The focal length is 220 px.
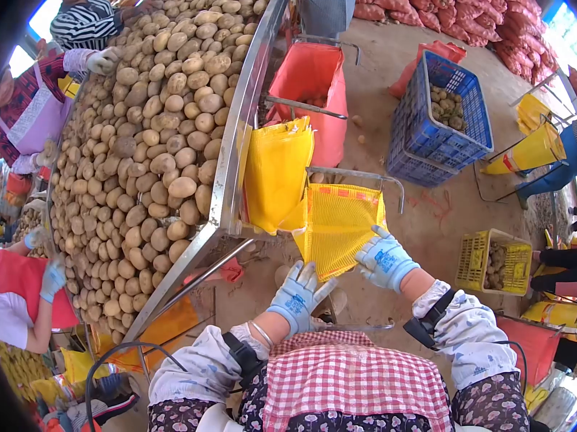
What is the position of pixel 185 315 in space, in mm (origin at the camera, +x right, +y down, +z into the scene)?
(-632, 590, 1130)

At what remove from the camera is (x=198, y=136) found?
442 mm

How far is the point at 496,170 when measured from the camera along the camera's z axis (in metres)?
1.09

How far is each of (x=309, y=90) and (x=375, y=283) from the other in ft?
2.52

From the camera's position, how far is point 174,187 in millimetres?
409

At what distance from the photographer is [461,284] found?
0.98 meters

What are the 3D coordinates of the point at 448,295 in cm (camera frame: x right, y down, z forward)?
(26.5, 13.3, 28.1)

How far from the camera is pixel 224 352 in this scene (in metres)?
0.29

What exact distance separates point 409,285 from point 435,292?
0.180 ft

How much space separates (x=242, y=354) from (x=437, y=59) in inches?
53.62

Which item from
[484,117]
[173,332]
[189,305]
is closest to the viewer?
[484,117]

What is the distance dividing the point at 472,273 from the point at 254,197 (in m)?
1.24

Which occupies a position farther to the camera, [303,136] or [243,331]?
[303,136]

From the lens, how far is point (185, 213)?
1.398 ft

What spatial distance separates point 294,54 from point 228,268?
107.5cm

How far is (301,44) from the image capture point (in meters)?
0.60

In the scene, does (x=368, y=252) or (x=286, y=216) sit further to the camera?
(x=286, y=216)

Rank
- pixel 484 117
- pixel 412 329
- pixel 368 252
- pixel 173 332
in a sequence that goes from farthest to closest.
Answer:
pixel 173 332
pixel 484 117
pixel 368 252
pixel 412 329

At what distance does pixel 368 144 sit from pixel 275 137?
88.2 cm

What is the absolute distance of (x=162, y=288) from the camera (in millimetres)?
417

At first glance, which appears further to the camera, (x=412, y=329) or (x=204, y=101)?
(x=204, y=101)

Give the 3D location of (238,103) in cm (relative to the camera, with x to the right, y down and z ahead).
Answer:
(-10.9, -24.1, 42.2)

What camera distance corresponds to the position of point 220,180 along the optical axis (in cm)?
41.4
